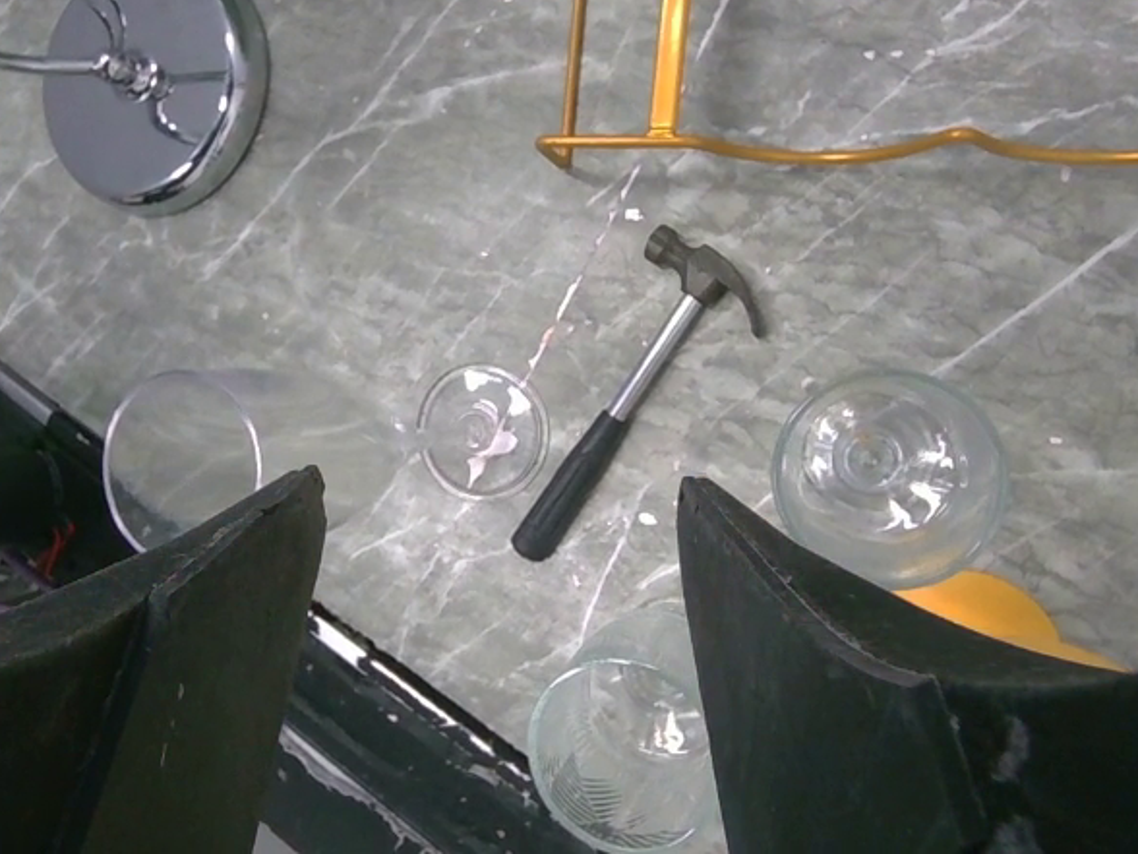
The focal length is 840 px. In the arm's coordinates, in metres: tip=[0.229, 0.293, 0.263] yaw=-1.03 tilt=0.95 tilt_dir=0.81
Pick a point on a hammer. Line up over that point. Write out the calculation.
Hammer: pixel (709, 277)
Where the gripper would land: (713, 442)
Gap right in the picture ≈ 0.002 m
Gap up in the picture ≈ 0.073 m
Picture right, in the arm's axes = (cos(yaw), sin(yaw)) = (cos(-1.03), sin(-1.03)) = (0.515, -0.857)
Picture up, in the arm's axes = (-sin(yaw), cos(yaw)) = (0.857, 0.515)
Move = gap right * picture right + gap up * picture up = 0.002 * (0.515, -0.857) + 0.073 * (0.857, 0.515) = (0.064, 0.036) m
Goal = tip + move = (0.229, 0.293) + (0.064, 0.036) = (0.293, 0.329) m
Length of the move = sqrt(0.064^2 + 0.036^2) = 0.073 m
Lined up to begin with (within 0.02 m)? 0.073 >= 0.02, so no
